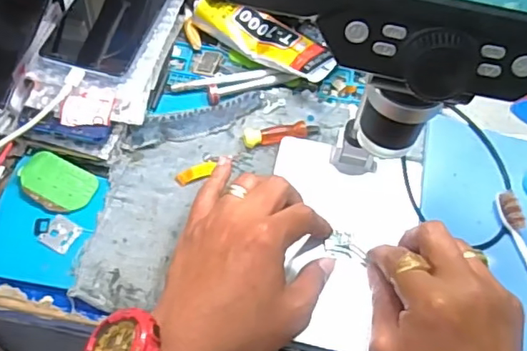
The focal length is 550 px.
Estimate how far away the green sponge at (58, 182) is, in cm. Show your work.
Edge pixels: (19, 167), (89, 203)
Physical size across the line of sight ≈ 6.3 cm
Size in pixels = sqrt((89 - 19)^2 + (203 - 167)^2) = 79 px
Depth = focal length * physical size / size in pixels = 550 * 6.3 / 79 = 43.9 cm
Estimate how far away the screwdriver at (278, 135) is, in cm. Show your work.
Edge pixels: (242, 141), (319, 127)
Physical size across the line of sight ≈ 6.7 cm
Size in pixels = sqrt((319 - 242)^2 + (141 - 127)^2) = 78 px
Depth = focal length * physical size / size in pixels = 550 * 6.7 / 78 = 47.2 cm
